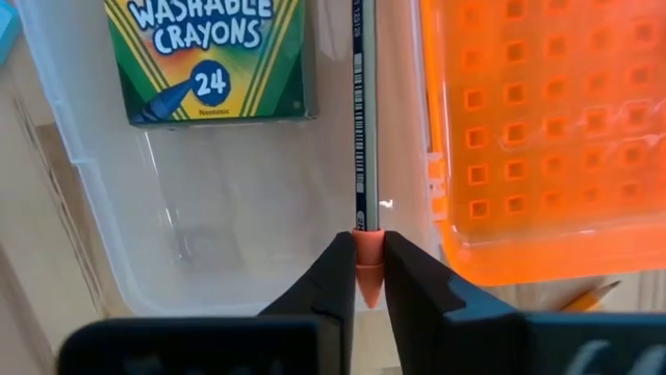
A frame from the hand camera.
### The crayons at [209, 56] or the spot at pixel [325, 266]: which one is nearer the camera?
the spot at pixel [325, 266]

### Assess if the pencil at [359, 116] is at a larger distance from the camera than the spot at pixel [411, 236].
no

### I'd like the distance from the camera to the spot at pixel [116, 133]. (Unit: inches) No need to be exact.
6 in

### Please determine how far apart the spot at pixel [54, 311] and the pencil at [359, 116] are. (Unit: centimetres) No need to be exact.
20 cm

